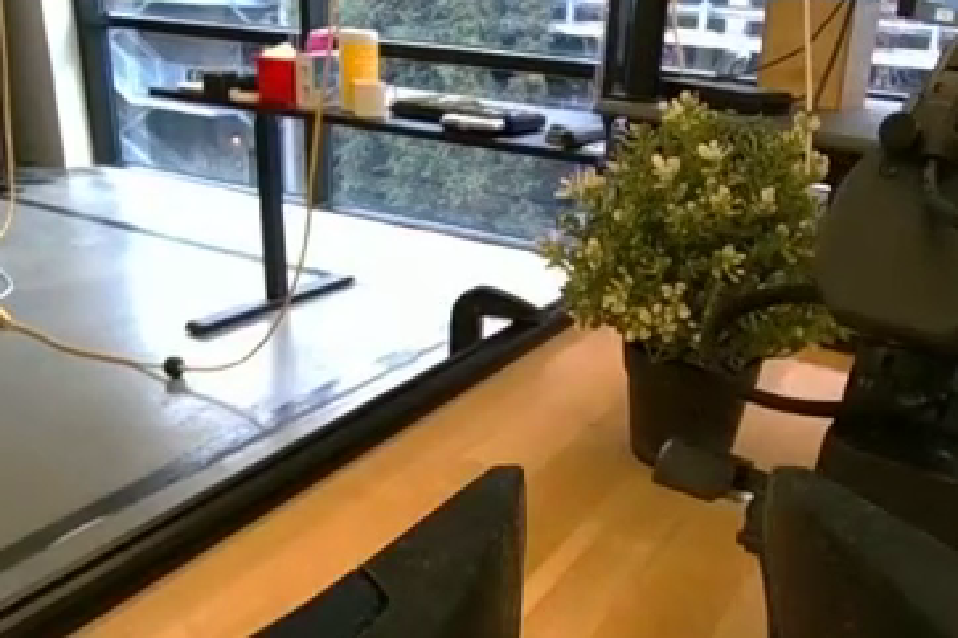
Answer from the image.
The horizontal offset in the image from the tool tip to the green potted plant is 0.05 metres to the right.
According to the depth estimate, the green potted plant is 0.44 metres from the camera.
